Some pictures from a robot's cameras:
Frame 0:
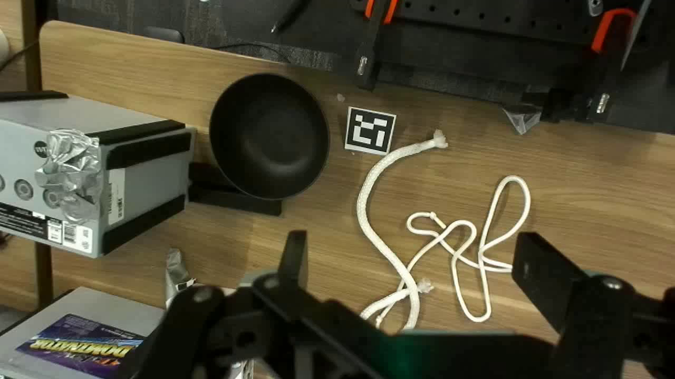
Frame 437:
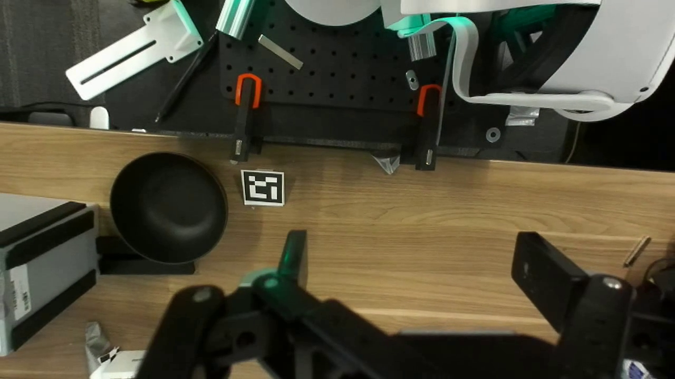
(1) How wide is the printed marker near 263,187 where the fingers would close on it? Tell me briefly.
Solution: About 0.066 m.
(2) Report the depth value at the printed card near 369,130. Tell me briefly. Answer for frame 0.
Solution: 0.544 m.
